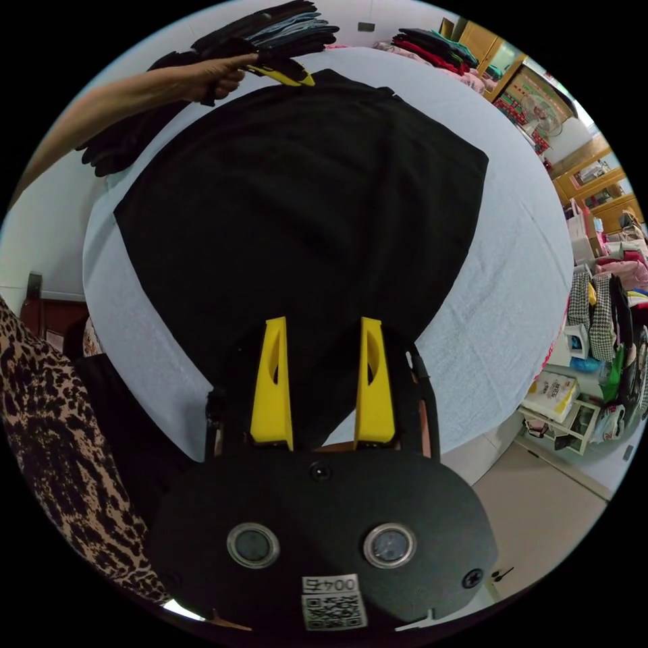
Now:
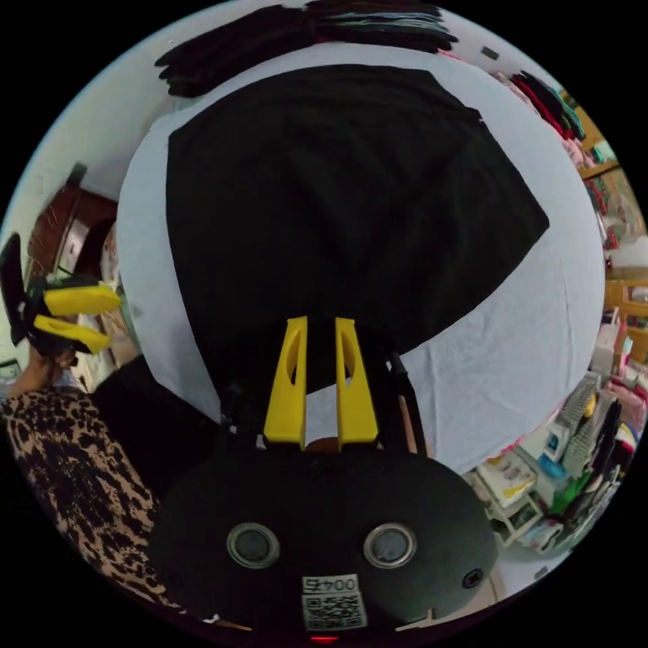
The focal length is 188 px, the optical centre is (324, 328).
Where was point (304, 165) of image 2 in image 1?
[268, 185]
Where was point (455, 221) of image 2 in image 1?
[419, 187]
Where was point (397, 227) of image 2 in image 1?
[377, 210]
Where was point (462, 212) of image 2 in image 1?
[421, 178]
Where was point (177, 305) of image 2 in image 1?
[189, 371]
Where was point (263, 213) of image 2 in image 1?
[247, 243]
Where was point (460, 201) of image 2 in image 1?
[415, 169]
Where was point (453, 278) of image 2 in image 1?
[440, 235]
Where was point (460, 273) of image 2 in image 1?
[443, 229]
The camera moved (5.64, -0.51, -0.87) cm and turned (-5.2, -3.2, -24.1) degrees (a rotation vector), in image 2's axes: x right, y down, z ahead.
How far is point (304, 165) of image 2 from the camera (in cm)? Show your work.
Match in image 1: (268, 185)
Lens distortion: too large to triangulate
Estimated depth ≈ 21.6 cm
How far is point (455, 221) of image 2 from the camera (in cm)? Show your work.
Match in image 1: (419, 187)
Lens distortion: too large to triangulate
Estimated depth ≈ 20.9 cm
